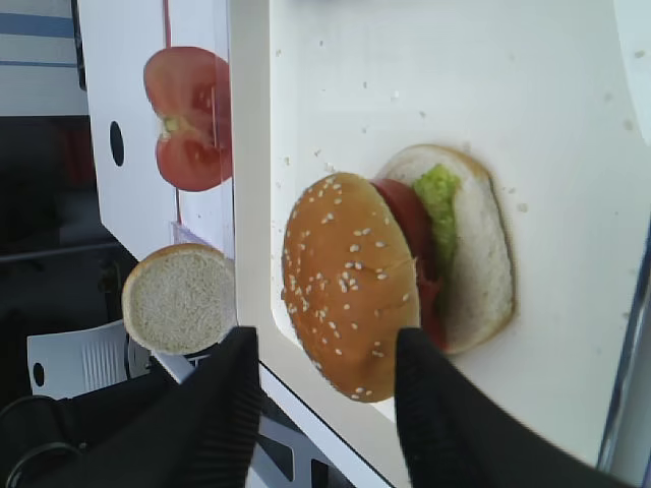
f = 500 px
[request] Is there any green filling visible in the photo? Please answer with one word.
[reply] Yes
[request] Depth reading at the pale bottom bun seen at (487, 255) (m)?
[reply] 0.189 m.
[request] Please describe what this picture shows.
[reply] A dark two-fingered gripper is positioned near a sesame-seed burger with red and green fillings on a white surface, with another bun piece and a red tomato-like item to the left.
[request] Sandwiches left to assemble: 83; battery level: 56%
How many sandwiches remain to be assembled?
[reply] 83 sandwiches
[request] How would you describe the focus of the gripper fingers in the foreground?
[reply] Blurry and out of focus
